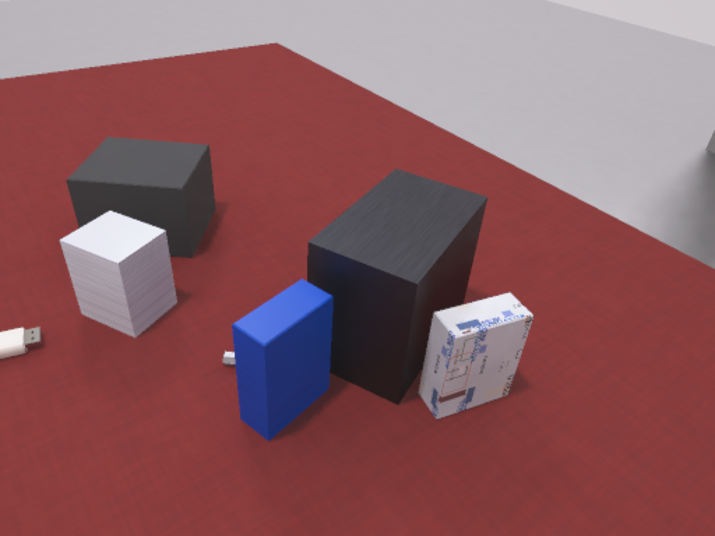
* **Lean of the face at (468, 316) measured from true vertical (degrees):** 90 degrees
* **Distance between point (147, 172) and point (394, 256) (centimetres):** 22.4cm
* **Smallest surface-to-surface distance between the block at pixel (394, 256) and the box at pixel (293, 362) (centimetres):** 0.8cm
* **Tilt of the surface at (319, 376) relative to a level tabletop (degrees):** 90 degrees
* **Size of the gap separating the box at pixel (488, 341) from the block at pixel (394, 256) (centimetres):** 0.7cm
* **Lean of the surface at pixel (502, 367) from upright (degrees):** 0 degrees
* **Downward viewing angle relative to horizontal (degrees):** 37 degrees
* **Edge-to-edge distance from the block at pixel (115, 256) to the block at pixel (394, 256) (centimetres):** 10.8cm
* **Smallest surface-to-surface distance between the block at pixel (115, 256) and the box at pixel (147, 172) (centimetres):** 3.5cm
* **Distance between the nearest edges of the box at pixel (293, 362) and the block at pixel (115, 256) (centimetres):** 10.1cm
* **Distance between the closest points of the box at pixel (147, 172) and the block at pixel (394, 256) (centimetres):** 13.6cm
